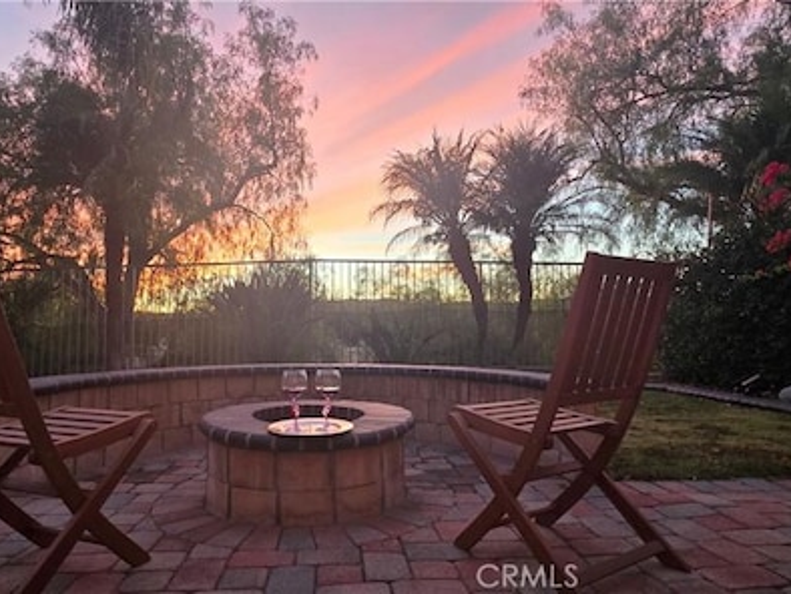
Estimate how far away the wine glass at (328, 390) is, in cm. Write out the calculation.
Opposite edges: (327, 368), (327, 431)
Actual size ~ 28.9 cm
Apparent size = 431 - 368 = 63 px
Focal length ~ 610 px
Depth = focal length * actual size / apparent size = 610 * 28.9 / 63 = 279.8 cm
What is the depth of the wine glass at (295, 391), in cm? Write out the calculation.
Opposite edges: (294, 368), (294, 431)
Actual size ~ 28.7 cm
Apparent size = 431 - 368 = 63 px
Depth = focal length * actual size / apparent size = 610 * 28.7 / 63 = 277.9 cm
